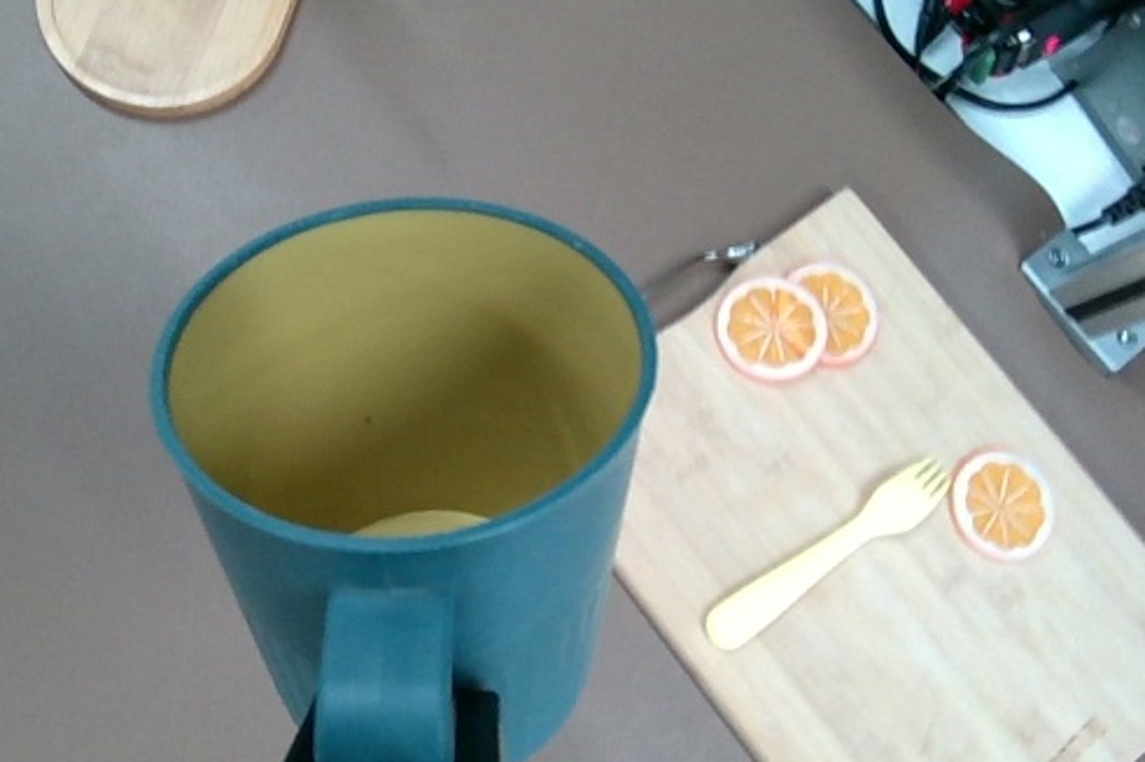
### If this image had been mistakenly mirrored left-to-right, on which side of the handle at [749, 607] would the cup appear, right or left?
Right.

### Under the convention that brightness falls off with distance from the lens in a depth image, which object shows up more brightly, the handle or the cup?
The cup.

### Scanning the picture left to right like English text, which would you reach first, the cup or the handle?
The cup.

